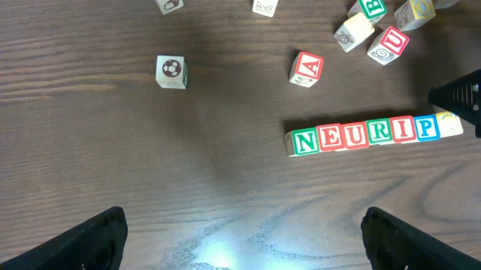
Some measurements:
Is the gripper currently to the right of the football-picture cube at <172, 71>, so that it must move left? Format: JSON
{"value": true}

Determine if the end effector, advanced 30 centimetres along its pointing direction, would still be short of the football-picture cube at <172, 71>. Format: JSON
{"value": false}

